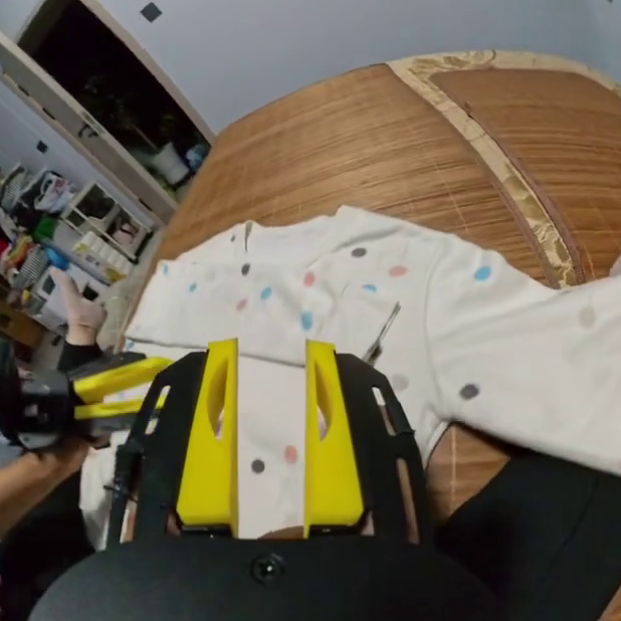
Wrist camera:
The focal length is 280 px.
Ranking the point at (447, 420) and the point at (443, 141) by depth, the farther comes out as the point at (443, 141).
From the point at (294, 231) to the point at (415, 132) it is 44.6 centimeters.
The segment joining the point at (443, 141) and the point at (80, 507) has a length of 124.5 centimeters.
